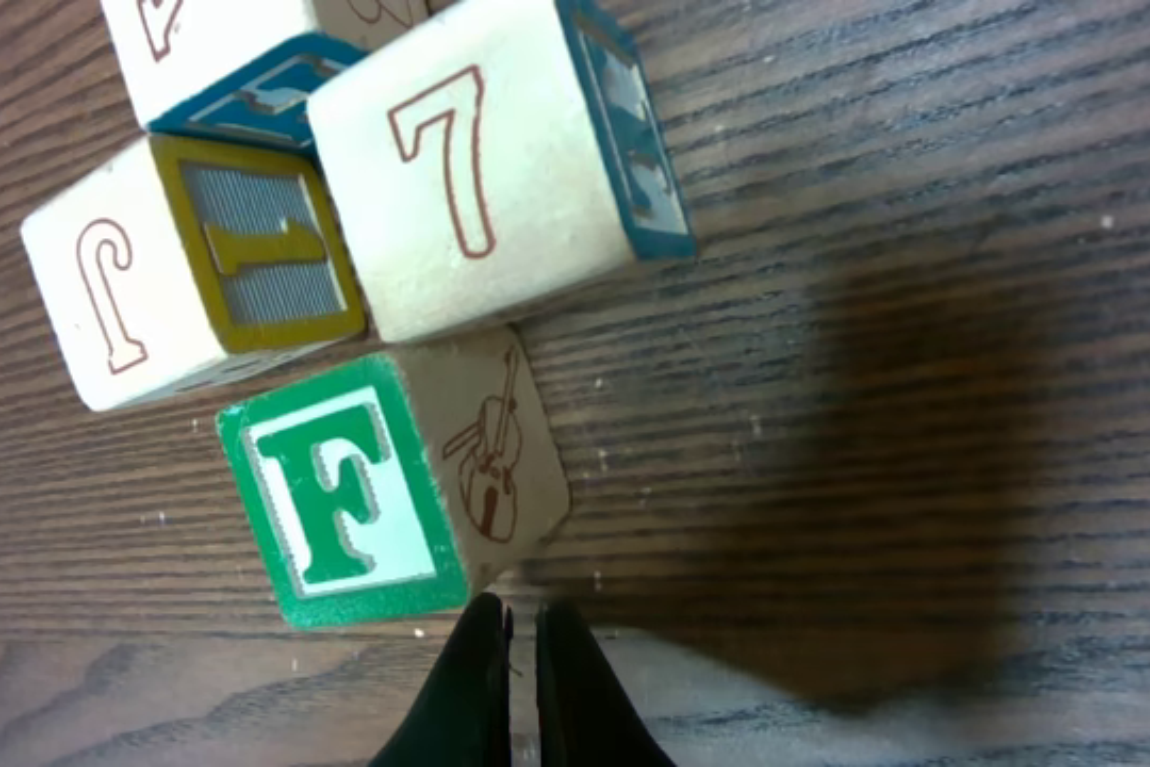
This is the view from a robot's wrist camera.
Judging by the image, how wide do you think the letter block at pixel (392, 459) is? Approx. 41 millimetres.
